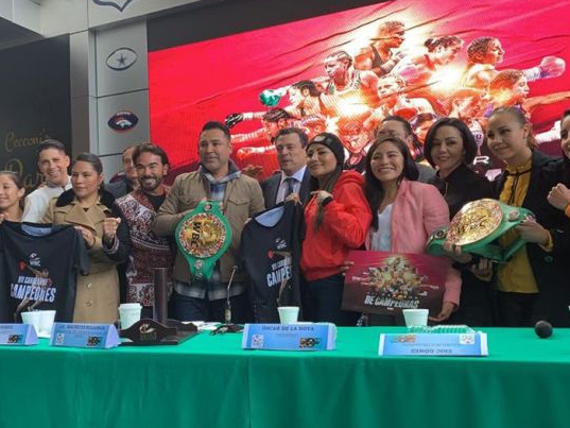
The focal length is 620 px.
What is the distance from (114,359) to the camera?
1.53 m

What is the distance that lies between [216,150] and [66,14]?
15.8 feet

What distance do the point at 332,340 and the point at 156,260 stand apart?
1.90 metres

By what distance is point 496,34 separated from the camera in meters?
5.15

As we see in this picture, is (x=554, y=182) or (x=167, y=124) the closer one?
(x=554, y=182)

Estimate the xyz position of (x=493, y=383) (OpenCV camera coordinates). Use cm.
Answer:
(40, 33, 121)

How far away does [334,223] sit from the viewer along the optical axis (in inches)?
104

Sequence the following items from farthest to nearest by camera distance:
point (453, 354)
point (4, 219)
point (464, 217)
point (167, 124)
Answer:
point (167, 124) → point (4, 219) → point (464, 217) → point (453, 354)

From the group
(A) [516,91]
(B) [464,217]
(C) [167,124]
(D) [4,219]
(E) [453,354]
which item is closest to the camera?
(E) [453,354]

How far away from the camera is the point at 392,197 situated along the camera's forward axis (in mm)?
2727

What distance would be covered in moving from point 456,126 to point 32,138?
221 inches

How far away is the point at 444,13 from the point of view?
5.37 meters

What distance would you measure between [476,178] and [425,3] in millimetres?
3166

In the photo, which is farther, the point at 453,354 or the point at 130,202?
the point at 130,202

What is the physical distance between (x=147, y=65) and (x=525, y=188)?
5035mm

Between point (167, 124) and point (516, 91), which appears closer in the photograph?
point (516, 91)

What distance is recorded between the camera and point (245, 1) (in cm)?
625

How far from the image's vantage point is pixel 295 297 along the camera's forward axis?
2808mm

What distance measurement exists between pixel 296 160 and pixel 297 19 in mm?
2964

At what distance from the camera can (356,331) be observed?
1.91m

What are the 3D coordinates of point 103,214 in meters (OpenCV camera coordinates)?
(-0.94, 0.00, 3.17)

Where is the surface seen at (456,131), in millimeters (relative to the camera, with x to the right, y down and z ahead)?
(760, -367, 2798)

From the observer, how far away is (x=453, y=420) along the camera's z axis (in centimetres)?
123
